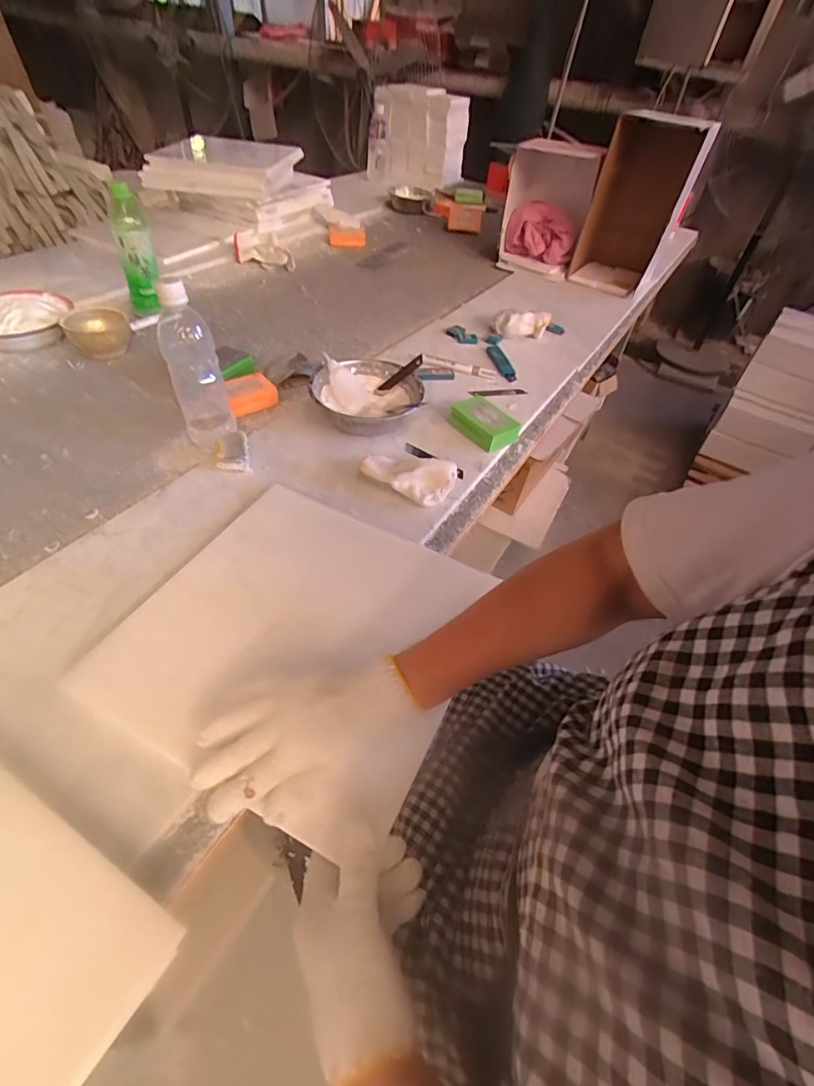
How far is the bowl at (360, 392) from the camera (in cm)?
71.3
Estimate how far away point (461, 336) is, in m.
0.920
